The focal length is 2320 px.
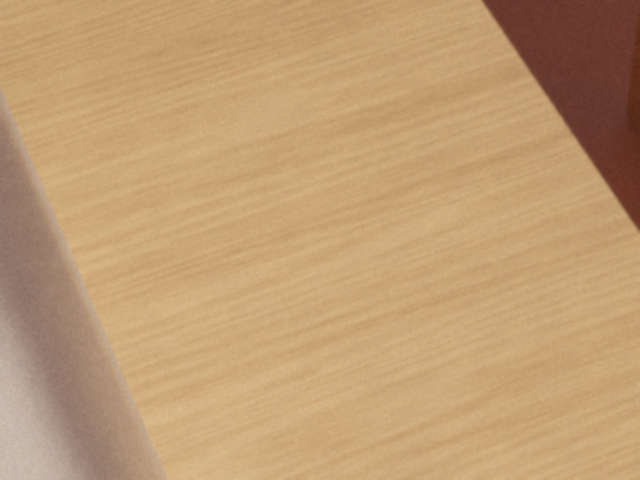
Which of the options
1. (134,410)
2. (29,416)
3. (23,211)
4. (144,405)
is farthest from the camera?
(144,405)

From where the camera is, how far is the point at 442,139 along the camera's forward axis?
1215 mm

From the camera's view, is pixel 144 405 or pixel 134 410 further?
pixel 144 405

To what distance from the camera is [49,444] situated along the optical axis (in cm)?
66.5

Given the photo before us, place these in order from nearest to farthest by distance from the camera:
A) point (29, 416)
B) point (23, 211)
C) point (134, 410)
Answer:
point (23, 211) → point (29, 416) → point (134, 410)

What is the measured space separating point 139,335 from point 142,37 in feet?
0.67

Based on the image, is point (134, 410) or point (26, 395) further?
point (134, 410)

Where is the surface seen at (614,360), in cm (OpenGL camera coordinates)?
(14.2, -5.8, -112.2)

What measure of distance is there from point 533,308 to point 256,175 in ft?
0.54

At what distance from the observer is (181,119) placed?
1.23 meters

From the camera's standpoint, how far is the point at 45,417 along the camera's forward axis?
0.66 metres

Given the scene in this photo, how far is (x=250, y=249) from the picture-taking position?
1170 mm

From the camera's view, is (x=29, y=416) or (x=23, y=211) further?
(x=29, y=416)

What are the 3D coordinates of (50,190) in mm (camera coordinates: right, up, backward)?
(-139, 26, -1197)

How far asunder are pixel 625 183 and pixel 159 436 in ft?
3.67

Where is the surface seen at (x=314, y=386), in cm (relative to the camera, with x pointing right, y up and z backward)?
(-0.3, -7.0, -111.5)

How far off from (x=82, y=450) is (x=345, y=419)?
430mm

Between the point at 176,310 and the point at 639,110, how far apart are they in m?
1.10

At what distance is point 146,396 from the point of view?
1113mm

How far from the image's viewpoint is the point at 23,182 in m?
0.61

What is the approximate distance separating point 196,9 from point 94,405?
2.051ft

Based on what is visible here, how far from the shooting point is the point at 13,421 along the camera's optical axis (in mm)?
648

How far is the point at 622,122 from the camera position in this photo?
2.20m
